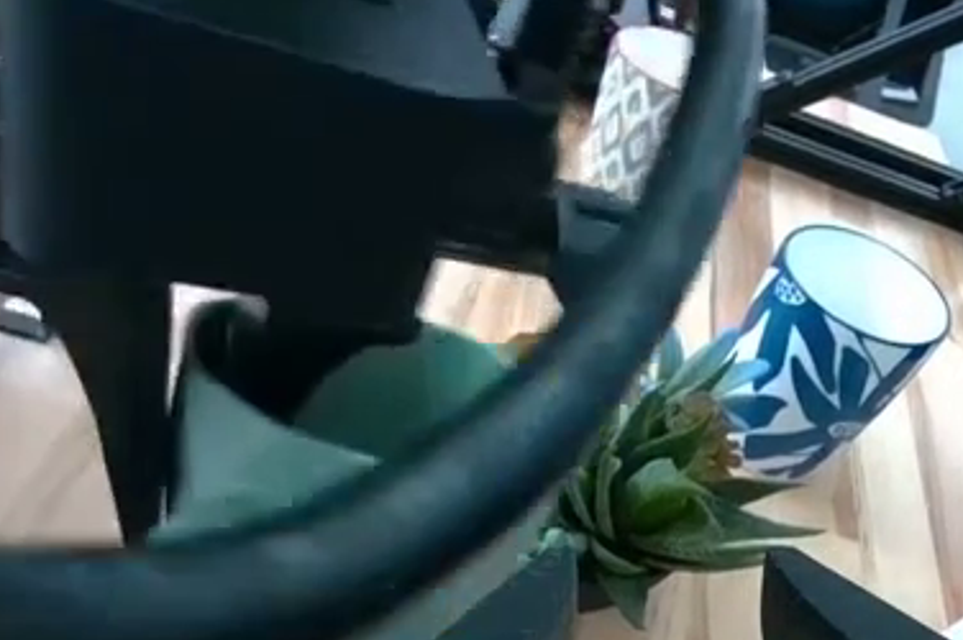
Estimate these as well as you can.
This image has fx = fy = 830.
Q1. side-to-side offset of the blue-flowered mug at (846, 321) from fingertips
No need to be exact.
A1. The lateral shift required before the jaws line up with the blue-flowered mug at (846, 321) is 93 mm to the right.

Q2. Does the plant at (654, 520) lie closer than 210 mm to the tips of the claw?
A2. yes

Q3. Would the gripper still be short of the blue-flowered mug at (846, 321) after advancing 130 mm in the direction it points?
A3. yes

